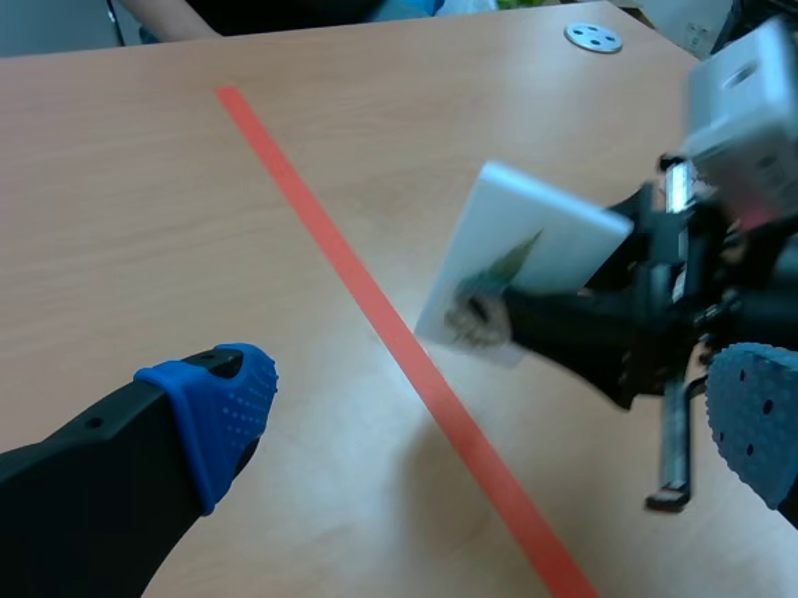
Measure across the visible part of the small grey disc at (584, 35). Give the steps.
Actual span ~ 7.2 cm
Edges: (564, 30), (621, 45)
Span in pixels = sqrt((621 - 564)**2 + (45 - 30)**2) = 59 px
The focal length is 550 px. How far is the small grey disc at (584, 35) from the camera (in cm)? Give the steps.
Distance = focal length * actual span / span in pixels = 550 * 7.2 / 59 = 67.1 cm
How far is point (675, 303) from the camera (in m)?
0.196
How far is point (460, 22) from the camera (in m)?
0.637
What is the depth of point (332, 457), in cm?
29.0
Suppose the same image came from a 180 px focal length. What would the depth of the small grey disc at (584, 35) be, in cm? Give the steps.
Distance = focal length * actual span / span in pixels = 180 * 7.2 / 59 = 22.0 cm
